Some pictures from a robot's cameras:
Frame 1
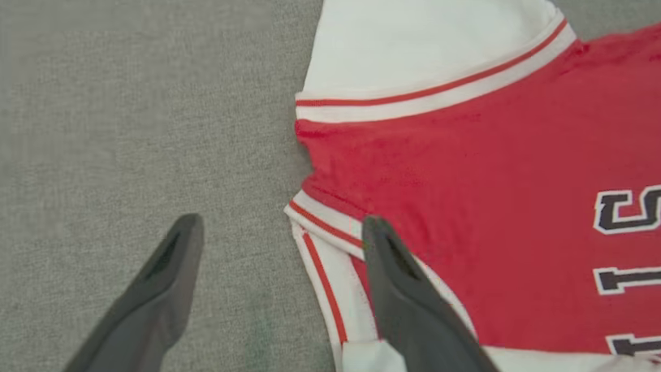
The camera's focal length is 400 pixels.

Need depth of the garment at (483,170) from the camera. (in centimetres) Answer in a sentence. The camera depth at the garment at (483,170) is 22.0 centimeters.
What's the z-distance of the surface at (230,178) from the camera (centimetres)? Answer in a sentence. Looking through the camera, the surface at (230,178) is about 20.9 centimeters away.
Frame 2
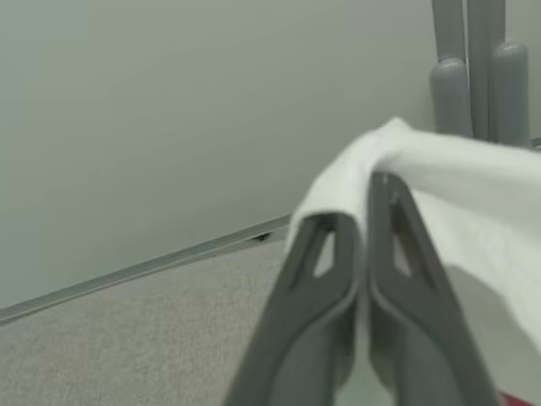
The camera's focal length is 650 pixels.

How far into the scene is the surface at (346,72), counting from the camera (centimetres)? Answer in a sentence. Seen from the camera, the surface at (346,72) lies at a depth of 65.4 centimeters.
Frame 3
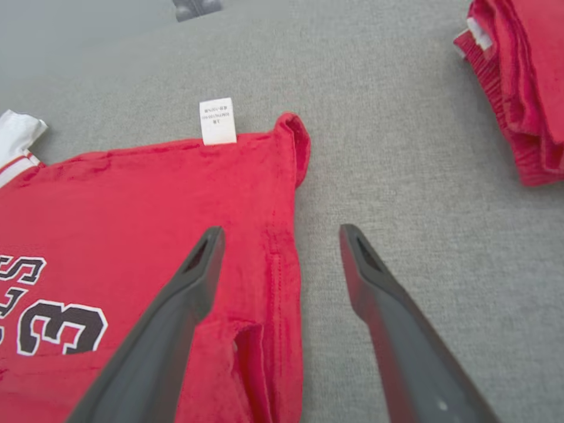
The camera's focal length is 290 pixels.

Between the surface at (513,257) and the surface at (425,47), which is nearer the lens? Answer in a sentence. From the camera's viewpoint, the closer of the surface at (425,47) and the surface at (513,257) is the surface at (513,257).
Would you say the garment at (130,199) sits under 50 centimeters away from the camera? yes
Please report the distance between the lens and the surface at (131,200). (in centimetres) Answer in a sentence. From the viewpoint of this photo, the surface at (131,200) is 23.3 centimeters away.
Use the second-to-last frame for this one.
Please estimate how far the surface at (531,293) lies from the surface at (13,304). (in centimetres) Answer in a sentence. The distance from the surface at (531,293) to the surface at (13,304) is 80.1 centimeters.
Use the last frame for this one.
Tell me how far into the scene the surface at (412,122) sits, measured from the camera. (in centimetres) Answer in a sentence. Judging by eye, the surface at (412,122) is 20.3 centimeters from the camera.
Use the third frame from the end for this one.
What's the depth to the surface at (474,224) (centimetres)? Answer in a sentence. The distance from the camera to the surface at (474,224) is 21.0 centimeters.
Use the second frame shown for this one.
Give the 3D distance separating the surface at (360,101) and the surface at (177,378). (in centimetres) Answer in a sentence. Going straight from the surface at (360,101) to the surface at (177,378) covers 41.3 centimeters.
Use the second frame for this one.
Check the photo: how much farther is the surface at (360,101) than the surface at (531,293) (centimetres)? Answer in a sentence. The distance from the camera to the surface at (360,101) exceeds that to the surface at (531,293) by 57.0 centimeters.
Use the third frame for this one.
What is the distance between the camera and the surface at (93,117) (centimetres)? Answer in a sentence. From where the picture was taken, the surface at (93,117) is about 29.7 centimeters away.
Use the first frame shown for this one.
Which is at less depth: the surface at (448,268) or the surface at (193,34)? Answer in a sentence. Depth-wise, of the surface at (448,268) and the surface at (193,34), the nearer is the surface at (448,268).
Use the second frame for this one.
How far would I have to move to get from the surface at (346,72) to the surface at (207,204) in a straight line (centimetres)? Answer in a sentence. The direct distance between the surface at (346,72) and the surface at (207,204) works out to 22.8 centimeters.
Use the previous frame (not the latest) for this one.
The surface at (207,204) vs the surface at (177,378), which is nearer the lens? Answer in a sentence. Out of the surface at (207,204) and the surface at (177,378), closest to the camera is the surface at (177,378).
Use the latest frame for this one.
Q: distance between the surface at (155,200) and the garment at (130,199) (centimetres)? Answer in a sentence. The garment at (130,199) lies at a distance from the surface at (155,200) of about 2.6 centimeters.
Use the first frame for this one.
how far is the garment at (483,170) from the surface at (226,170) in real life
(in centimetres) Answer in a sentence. The straight-line distance between the surface at (226,170) and the garment at (483,170) is 13.5 centimeters.
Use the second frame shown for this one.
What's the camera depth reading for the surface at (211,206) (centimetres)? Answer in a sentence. Measured from the camera, the surface at (211,206) is 76.2 centimeters away.
